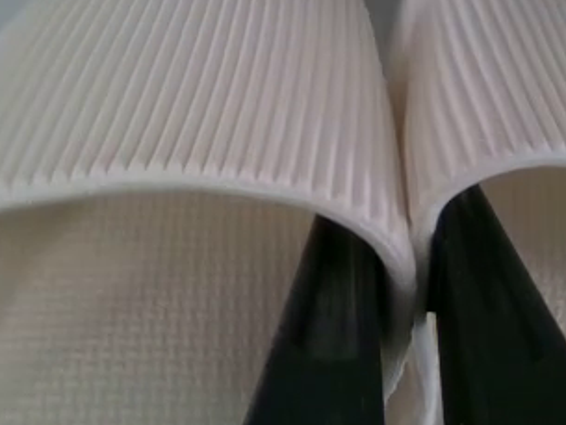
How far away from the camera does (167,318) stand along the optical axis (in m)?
0.135

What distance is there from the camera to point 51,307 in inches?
5.40

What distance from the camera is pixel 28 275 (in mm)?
141

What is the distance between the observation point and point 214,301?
0.447 feet

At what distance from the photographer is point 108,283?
5.43 inches

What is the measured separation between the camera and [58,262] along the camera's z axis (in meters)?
0.141

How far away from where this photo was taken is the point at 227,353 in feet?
0.428

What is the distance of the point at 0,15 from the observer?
0.534 m

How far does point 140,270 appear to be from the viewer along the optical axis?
0.455 ft
